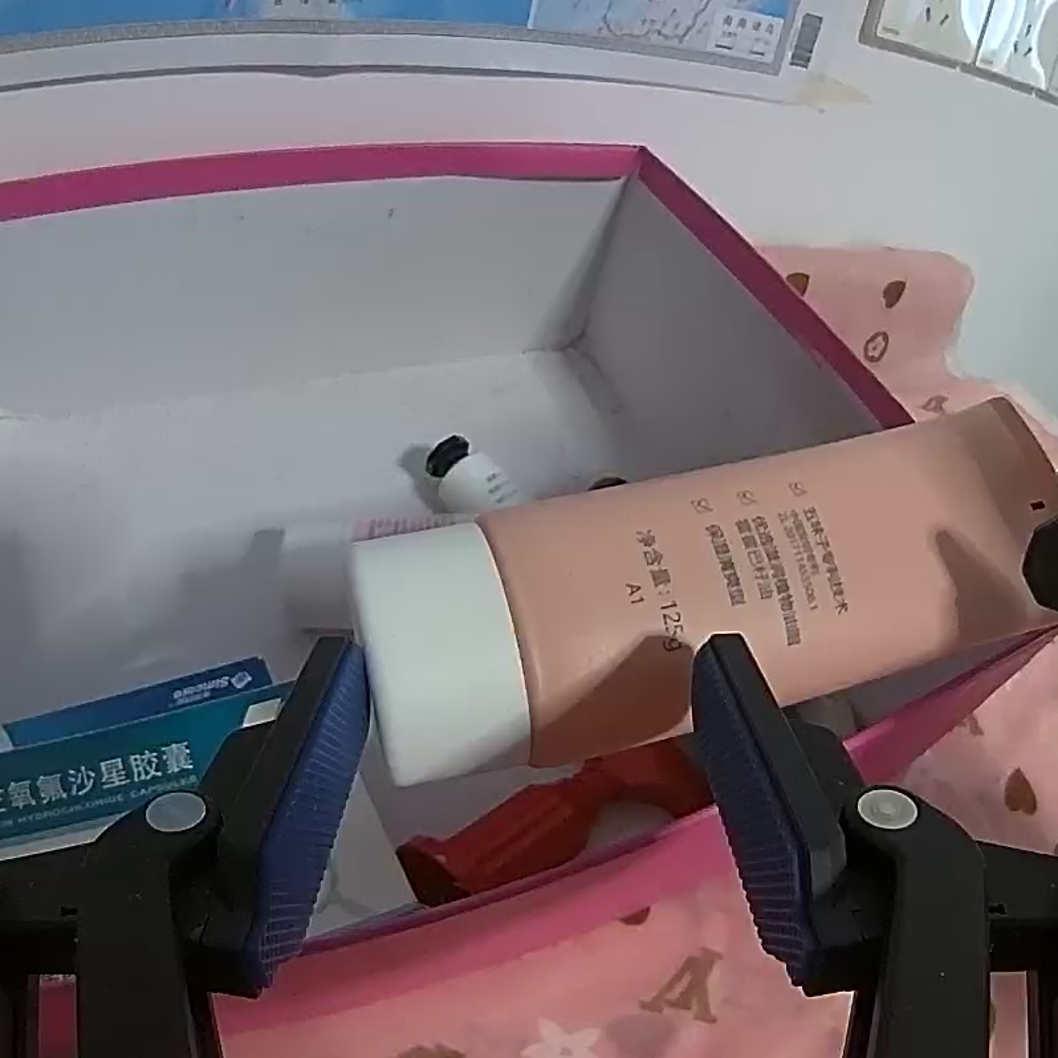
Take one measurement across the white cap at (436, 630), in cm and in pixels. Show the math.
Actual size: about 3.9 cm
Endpoints: (417, 533), (465, 774)
Size in pixels = sqrt((465 - 417)^2 + (774 - 533)^2) = 246 px
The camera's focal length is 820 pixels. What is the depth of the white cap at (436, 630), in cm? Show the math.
Depth = focal length * actual size / size in pixels = 820 * 3.9 / 246 = 13.0 cm
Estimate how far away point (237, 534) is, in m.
0.27
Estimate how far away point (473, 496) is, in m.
0.28
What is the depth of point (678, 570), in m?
0.13
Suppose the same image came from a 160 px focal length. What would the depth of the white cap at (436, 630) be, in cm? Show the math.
Depth = focal length * actual size / size in pixels = 160 * 3.9 / 246 = 2.5 cm
